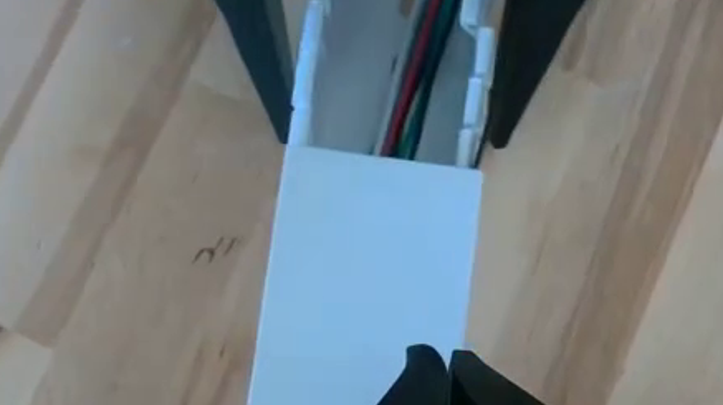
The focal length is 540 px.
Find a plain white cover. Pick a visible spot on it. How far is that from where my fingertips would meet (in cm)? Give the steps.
Where the fingertips would meet: at (451, 376), depth ≈ 10.9 cm
Plain white cover: at (378, 215), depth ≈ 12.2 cm
Ahead = object depth − fingertip depth = 12.2 − 10.9 = 1.3 cm
Right of the fingertips ≈ -1.5 cm
Down from the fingertips ≈ -3.4 cm
Total distance = √(ahead² + right² + down²) = √(1.3² + (-1.5)² + (-3.4)²) = 3.9 cm
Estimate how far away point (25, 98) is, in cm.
18.3
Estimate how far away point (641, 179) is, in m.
0.19
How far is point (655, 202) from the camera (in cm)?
18.7
